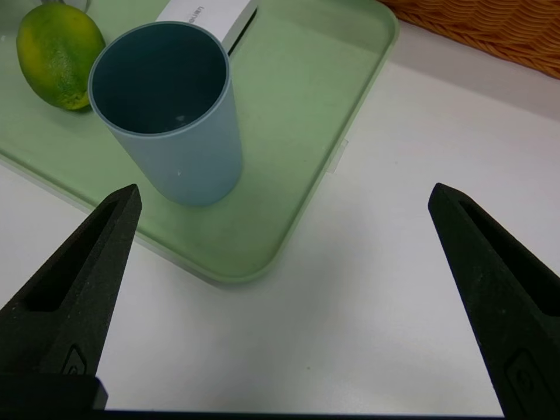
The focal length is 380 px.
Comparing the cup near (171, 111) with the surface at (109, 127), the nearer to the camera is the surface at (109, 127).
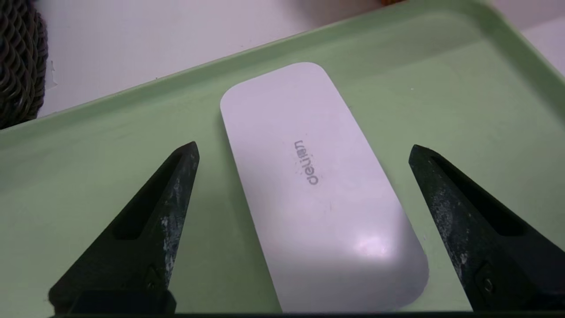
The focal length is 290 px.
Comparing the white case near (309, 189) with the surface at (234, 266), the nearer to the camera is the white case near (309, 189).
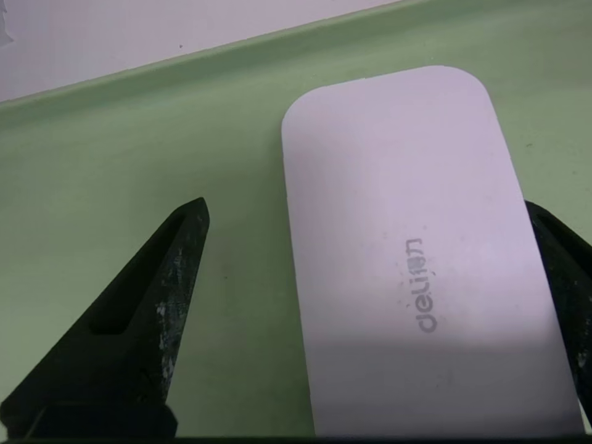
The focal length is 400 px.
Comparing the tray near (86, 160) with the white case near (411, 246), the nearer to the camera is the white case.
